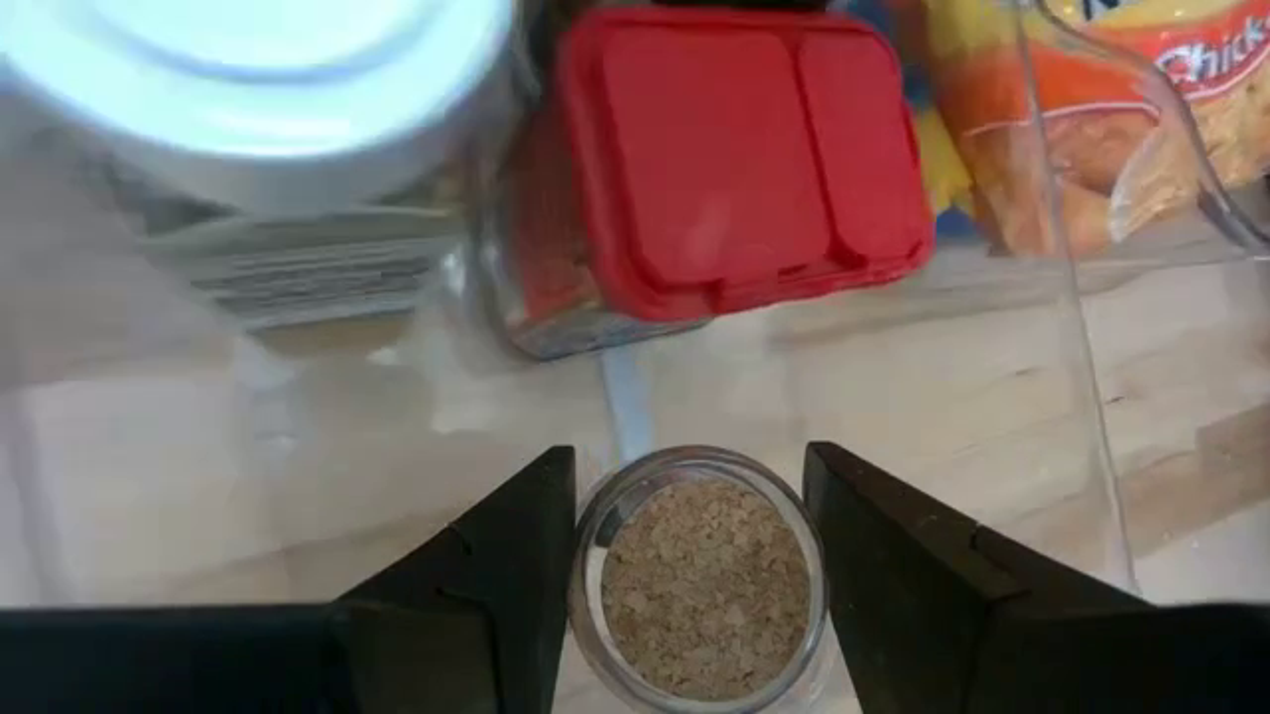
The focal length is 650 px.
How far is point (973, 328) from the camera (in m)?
0.238
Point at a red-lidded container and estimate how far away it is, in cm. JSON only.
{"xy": [735, 147], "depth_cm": 9.8}
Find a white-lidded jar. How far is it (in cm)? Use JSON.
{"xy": [251, 80], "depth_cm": 4.9}
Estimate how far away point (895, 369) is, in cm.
22.2
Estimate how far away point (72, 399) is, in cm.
13.2
